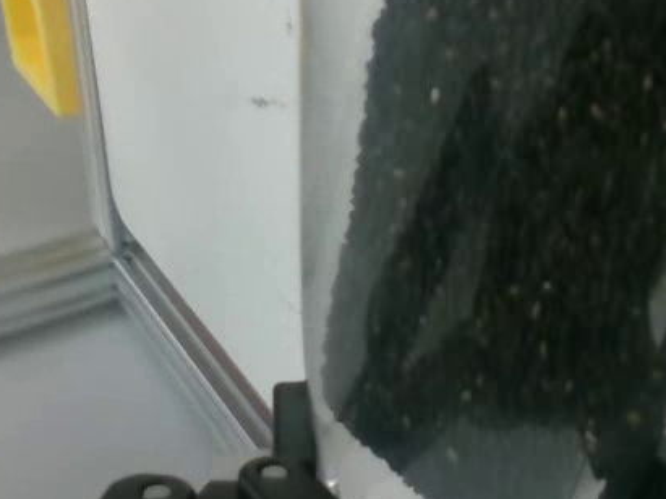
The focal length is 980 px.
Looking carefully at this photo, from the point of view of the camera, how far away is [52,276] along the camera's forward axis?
0.92 meters

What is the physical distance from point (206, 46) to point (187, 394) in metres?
0.40

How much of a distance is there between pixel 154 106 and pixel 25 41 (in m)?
0.37

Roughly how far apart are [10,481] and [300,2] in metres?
0.53

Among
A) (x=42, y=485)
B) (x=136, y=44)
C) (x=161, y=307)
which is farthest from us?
(x=161, y=307)

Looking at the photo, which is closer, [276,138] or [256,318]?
[276,138]

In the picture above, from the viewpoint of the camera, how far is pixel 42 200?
1093mm

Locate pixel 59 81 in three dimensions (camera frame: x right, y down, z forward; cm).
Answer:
(-25.2, -15.5, 89.5)

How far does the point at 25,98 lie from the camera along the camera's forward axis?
1.25 m

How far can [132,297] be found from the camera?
931 mm

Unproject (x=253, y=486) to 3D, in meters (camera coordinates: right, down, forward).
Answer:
(-0.011, 0.032, 0.132)

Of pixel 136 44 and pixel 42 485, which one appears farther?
pixel 42 485

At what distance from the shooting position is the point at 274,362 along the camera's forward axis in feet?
1.96

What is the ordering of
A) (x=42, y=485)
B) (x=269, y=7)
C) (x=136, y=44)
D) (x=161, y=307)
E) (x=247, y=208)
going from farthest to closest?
(x=161, y=307)
(x=42, y=485)
(x=136, y=44)
(x=247, y=208)
(x=269, y=7)

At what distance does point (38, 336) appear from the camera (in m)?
0.91

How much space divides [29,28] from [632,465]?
89.2cm

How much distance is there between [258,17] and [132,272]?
1.647ft

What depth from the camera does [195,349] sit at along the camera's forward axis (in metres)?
0.84

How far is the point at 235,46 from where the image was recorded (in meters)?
0.51

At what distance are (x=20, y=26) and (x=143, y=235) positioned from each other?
324 mm

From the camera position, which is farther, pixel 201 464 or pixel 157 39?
pixel 201 464

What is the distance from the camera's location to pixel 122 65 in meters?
0.68

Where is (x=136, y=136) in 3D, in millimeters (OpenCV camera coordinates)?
(-141, -81, 701)
